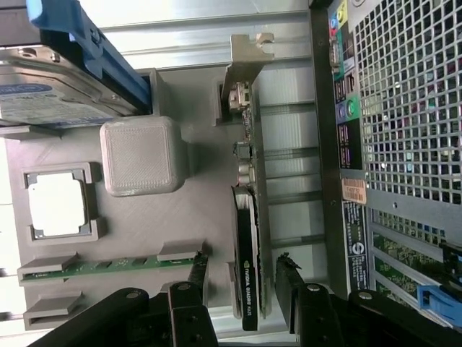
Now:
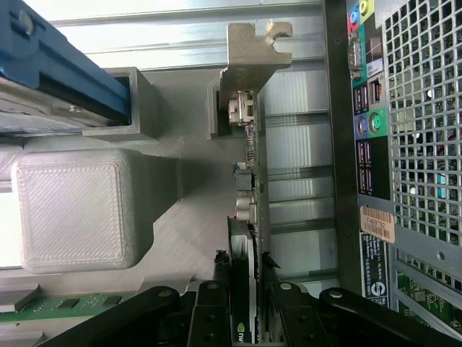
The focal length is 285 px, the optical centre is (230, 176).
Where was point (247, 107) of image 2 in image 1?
[244, 94]
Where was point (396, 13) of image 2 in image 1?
[362, 21]
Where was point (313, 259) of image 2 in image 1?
[304, 226]
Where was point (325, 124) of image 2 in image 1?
[313, 112]
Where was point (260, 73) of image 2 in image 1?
[254, 68]
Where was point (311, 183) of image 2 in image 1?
[301, 161]
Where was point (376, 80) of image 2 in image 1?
[350, 74]
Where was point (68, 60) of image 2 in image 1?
[117, 62]
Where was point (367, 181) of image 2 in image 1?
[346, 157]
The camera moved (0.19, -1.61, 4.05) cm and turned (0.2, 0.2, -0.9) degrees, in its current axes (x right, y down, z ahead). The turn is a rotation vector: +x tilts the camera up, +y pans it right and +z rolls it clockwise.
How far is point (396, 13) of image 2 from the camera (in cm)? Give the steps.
Match in image 1: (362, 21)
Lens distortion: small
With the camera's turn undone = (362, 21) rotated by (-0.2, -0.2, 0.9) degrees = (363, 25)
Parallax in x = 363 - 396 = -33 px
Pixels from centre = 363 - 230 = 133 px
Depth = (focal length * move right - pixels from centre * move ahead) / parallax = (285 * 0.19 - 133 * 4.05) / (-33) = (54.15 - 538.65) / (-33) = -484.5 / (-33) = 14.7 cm
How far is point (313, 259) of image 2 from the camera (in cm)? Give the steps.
Match in image 1: (304, 226)
Lens distortion: small
With the camera's turn undone = (304, 226) rotated by (-0.2, -0.2, 0.9) degrees = (302, 228)
Parallax in y = 228 - 259 = -31 px
Pixels from centre = 228 - 176 = 52 px
Depth = (focal length * move down - pixels from centre * move ahead) / parallax = (285 * (-1.61) - 52 * 4.05) / (-31) = (-458.85 - 210.6) / (-31) = -669.45 / (-31) = 21.6 cm
